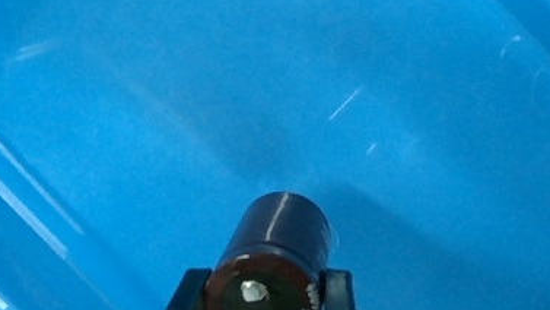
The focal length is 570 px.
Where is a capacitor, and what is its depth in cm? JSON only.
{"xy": [264, 284], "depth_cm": 14.0}
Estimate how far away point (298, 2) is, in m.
0.200
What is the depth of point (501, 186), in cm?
19.9
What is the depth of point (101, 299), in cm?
26.5
